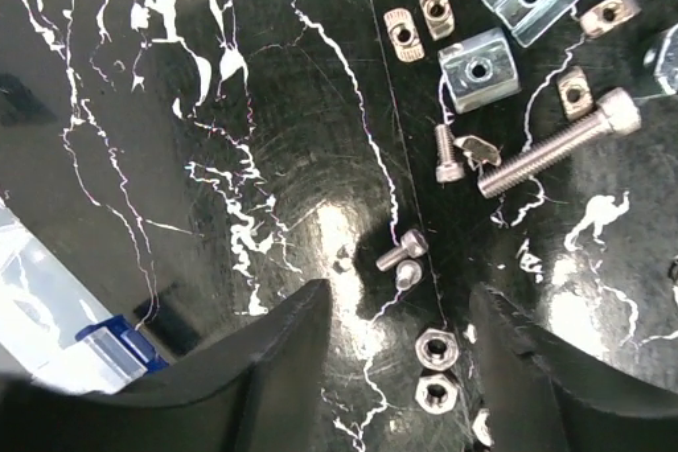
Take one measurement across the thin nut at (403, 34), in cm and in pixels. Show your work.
True size: about 1.6 cm
Endpoints: (394, 9), (413, 61)
Size in the image = sqrt((413 - 394)^2 + (61 - 9)^2) = 55 px
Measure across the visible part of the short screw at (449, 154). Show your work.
True size: about 1.7 cm
Endpoints: (449, 127), (450, 181)
Size in the image = sqrt((450 - 449)^2 + (181 - 127)^2) = 54 px
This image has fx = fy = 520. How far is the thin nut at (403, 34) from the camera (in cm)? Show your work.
Depth = focal length * true size / size in the image = 520 * 1.6 / 55 = 15.1 cm
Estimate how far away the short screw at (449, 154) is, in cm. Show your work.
Depth = focal length * true size / size in the image = 520 * 1.7 / 54 = 16.4 cm
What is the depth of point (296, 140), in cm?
16.6
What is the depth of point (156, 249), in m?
0.182
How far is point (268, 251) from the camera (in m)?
0.175
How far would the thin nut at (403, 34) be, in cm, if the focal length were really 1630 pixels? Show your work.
Depth = focal length * true size / size in the image = 1630 * 1.6 / 55 = 47.4 cm
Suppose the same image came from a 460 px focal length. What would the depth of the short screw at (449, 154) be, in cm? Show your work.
Depth = focal length * true size / size in the image = 460 * 1.7 / 54 = 14.5 cm
